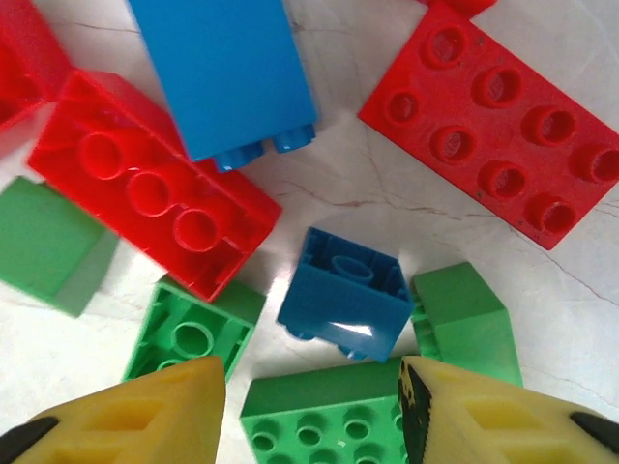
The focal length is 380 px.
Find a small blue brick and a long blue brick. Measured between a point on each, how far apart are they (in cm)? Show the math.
Small blue brick: pixel (343, 295), depth ≈ 9.8 cm
Long blue brick: pixel (227, 72), depth ≈ 8.3 cm
Offset across the image ≈ 5.8 cm
Depth offset = 9.8 - 8.3 = 1.5 cm
Total distance = √(offset across the image² + depth offset²) = √(5.8² + 1.5²) = 6.0 cm
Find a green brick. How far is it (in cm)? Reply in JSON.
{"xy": [324, 420], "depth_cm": 12.7}
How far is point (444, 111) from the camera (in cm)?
9.2
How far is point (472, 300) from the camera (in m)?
0.10
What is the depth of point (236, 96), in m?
0.08
